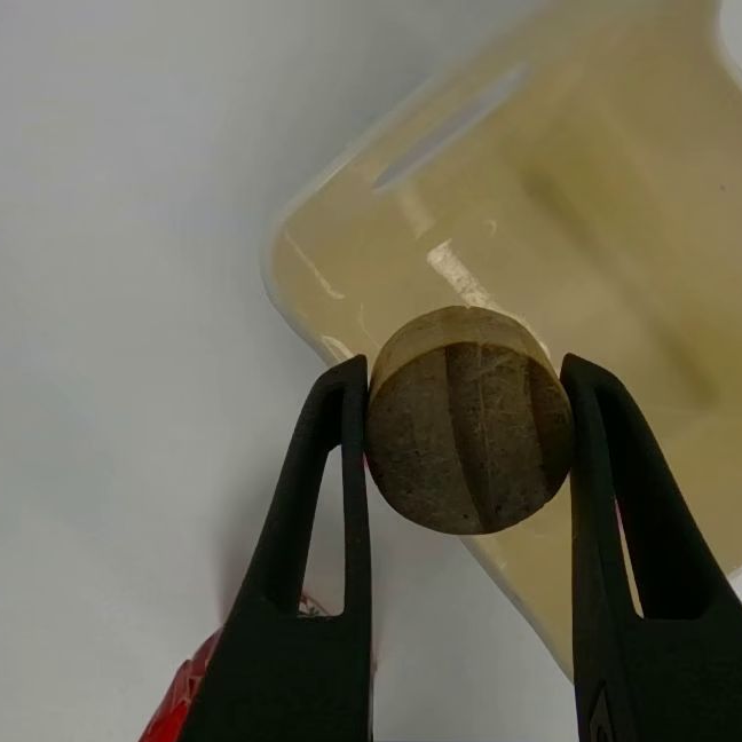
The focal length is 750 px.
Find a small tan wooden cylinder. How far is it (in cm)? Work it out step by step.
Pixel: (472, 436)
Edge pixels: (469, 307), (469, 534)
Size in pixels = 534 − 307 = 227 px
True size ≈ 3.6 cm
Distance = focal length × true size / size in pixels = 750 × 3.6 / 227 = 11.9 cm
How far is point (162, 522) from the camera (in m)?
0.26
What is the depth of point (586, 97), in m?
0.25
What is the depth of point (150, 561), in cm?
26.2
